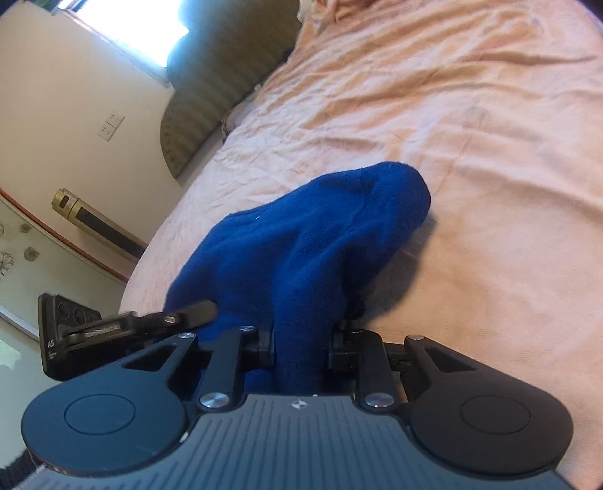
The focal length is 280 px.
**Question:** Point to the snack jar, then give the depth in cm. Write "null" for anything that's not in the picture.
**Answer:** null

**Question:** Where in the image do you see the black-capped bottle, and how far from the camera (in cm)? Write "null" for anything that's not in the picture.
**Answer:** null

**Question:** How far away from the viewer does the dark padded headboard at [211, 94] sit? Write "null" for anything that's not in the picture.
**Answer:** That's 135 cm.

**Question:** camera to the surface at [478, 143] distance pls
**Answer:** It's roughly 14 cm from the lens.

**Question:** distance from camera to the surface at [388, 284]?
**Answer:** It's about 14 cm away.

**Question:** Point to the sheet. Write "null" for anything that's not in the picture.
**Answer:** [489, 151]

